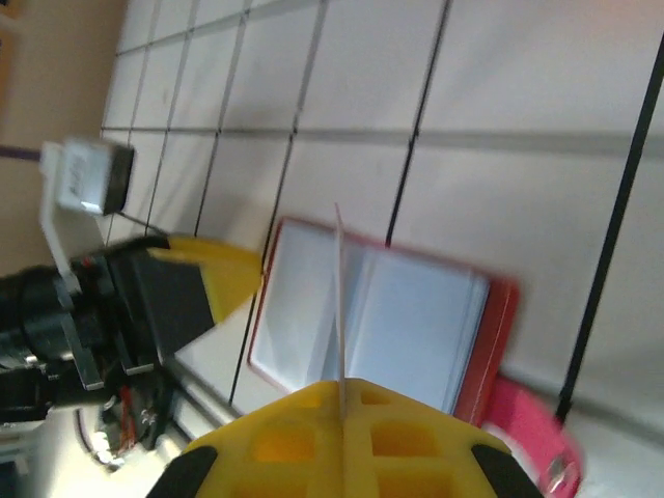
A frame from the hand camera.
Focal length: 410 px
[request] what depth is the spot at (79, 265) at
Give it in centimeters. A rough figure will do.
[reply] ~22 cm
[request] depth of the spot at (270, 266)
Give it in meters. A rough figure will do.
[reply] ~0.28 m
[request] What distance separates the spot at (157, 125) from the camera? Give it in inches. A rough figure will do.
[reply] ~17 in
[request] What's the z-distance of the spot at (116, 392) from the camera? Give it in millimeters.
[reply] ~391 mm
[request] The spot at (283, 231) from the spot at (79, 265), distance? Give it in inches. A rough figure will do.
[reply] ~5 in
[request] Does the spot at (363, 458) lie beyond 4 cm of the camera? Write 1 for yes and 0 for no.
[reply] 1
